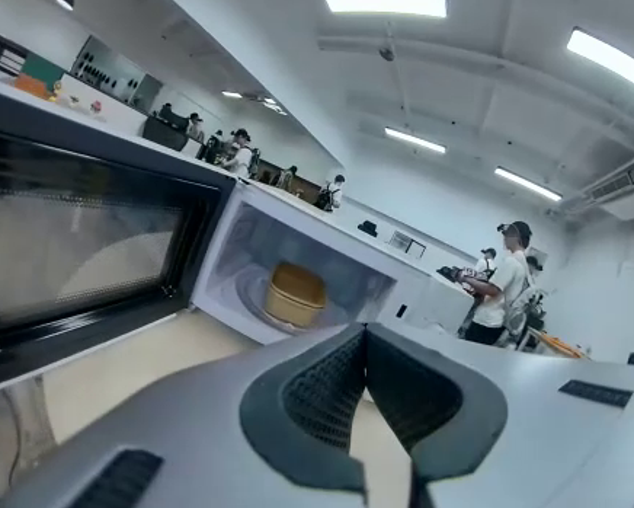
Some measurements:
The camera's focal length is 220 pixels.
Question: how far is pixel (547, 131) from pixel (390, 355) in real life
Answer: 3.98 metres.

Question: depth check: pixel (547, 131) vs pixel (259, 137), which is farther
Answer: Pixel (259, 137).

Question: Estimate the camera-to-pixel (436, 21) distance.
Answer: 1.38 metres.

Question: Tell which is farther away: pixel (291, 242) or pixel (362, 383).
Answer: Pixel (291, 242).

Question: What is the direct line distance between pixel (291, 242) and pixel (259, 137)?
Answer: 4.72 metres.

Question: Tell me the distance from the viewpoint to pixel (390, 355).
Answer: 0.09 metres.

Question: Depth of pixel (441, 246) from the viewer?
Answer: 4.12 metres.

